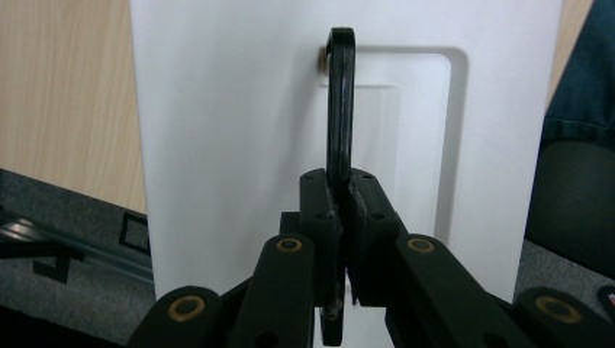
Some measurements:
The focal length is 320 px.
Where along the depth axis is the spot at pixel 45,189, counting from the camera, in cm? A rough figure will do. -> Maybe 113 cm.
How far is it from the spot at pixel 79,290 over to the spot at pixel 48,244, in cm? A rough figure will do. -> Roughly 21 cm.
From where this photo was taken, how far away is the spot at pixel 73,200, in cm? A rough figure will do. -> It's about 113 cm away.
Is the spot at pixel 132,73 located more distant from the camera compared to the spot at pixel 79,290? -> nope
